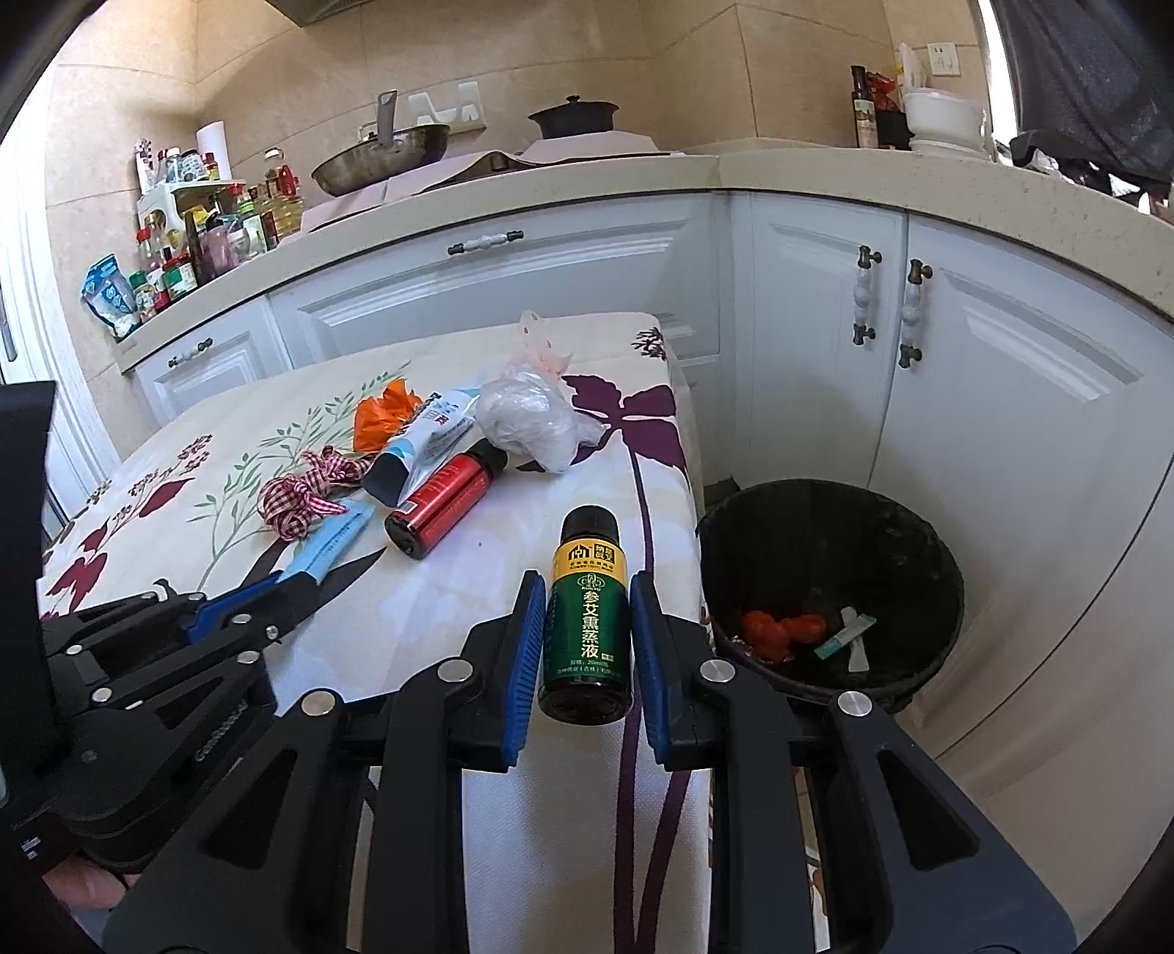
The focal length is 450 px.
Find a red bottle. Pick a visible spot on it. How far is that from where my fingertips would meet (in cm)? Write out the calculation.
Where the fingertips would meet: at (592, 598), depth ~ 12.9 cm
Red bottle: at (417, 525), depth ~ 17.8 cm
Forward = object depth - fingertip depth = 17.8 - 12.9 = 4.9 cm
Right of the fingertips ~ -7.2 cm
Down from the fingertips ~ -1.5 cm
Straight-line distance = sqrt(forward**2 + right**2 + down**2) = sqrt(4.9**2 + (-7.2)**2 + (-1.5)**2) = 8.8 cm
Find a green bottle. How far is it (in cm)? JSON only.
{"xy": [588, 624], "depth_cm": 10.9}
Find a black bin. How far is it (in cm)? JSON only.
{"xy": [784, 548], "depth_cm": 47.9}
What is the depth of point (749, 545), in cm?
47.3
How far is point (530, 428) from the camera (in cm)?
20.0
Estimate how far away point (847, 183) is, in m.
0.358
